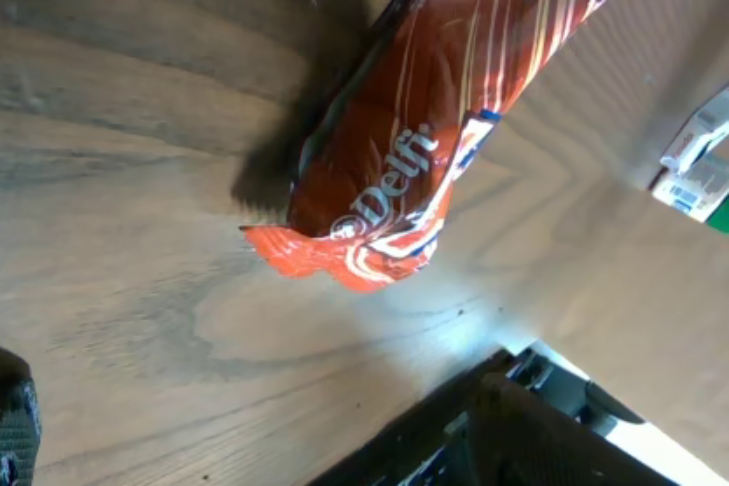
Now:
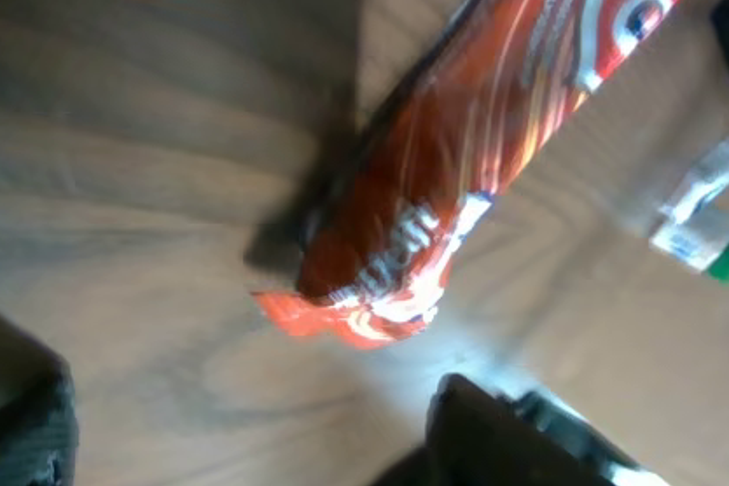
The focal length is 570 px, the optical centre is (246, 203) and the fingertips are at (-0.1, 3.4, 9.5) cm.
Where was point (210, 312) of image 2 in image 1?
[197, 250]
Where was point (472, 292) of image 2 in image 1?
[473, 241]
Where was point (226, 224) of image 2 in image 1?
[210, 151]
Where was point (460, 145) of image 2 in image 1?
[460, 61]
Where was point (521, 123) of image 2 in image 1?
[526, 35]
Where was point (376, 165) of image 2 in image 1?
[371, 85]
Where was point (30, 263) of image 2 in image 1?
out of view
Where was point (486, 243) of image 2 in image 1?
[487, 189]
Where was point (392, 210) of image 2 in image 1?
[387, 134]
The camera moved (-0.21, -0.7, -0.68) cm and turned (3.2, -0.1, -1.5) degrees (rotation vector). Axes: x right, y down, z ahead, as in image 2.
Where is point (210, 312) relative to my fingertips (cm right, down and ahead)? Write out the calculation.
Match in image 1: (197, 250)
Lens distortion: small
With the camera's turn undone = (197, 250) rotated by (-3.2, 0.1, 1.5) degrees = (196, 281)
Parallax in y = 281 - 312 = -31 px
Pixels from centre = 281 - 203 = 78 px
Depth = (focal length × move down - pixels from centre × move ahead) / parallax = (570 × (-0.7) - 78 × (-0.68)) / (-31) = (-399 - (-53.04)) / (-31) = -345.96 / (-31) = 11.2 cm
Right of the camera = (x - centre x) × depth / focal length = (210 - 246) × 11.2 / 570 = -0.7 cm
Down from the camera = (y - centre y) × depth / focal length = (312 - 203) × 11.2 / 570 = 2.1 cm
From the fingertips = (right, down, depth) - fingertips = (-0.7, 2.1, 11.2) - (-0.1, 3.4, 9.5) = (-0.6, -1.3, 1.7) cm
Would closing now pinch that exact spot? no
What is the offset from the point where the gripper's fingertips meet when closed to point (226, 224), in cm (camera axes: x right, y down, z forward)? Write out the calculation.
Match in image 1: (210, 151)
Lens distortion: small
With the camera's turn undone = (210, 151) rotated by (-3.2, 0.1, 1.5) degrees = (212, 182)
Parallax in y = 182 - 224 = -42 px
Pixels from centre = 182 - 203 = -21 px
Depth = (focal length × move down - pixels from centre × move ahead) / parallax = (570 × (-0.7) - (-21) × (-0.68)) / (-42) = (-399 - 14.28) / (-42) = -413.28 / (-42) = 9.8 cm
Right of the camera = (x - centre x) × depth / focal length = (226 - 246) × 9.8 / 570 = -0.3 cm
Down from the camera = (y - centre y) × depth / focal length = (224 - 203) × 9.8 / 570 = 0.4 cm
From the fingertips = (right, down, depth) - fingertips = (-0.3, 0.4, 9.8) - (-0.1, 3.4, 9.5) = (-0.2, -3.0, 0.3) cm
Would closing now pinch that exact spot? no
